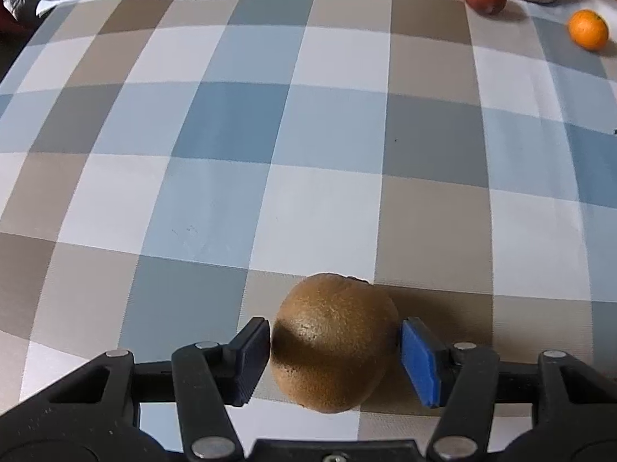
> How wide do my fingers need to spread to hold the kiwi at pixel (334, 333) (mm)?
47 mm
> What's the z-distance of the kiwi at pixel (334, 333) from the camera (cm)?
14.4 cm
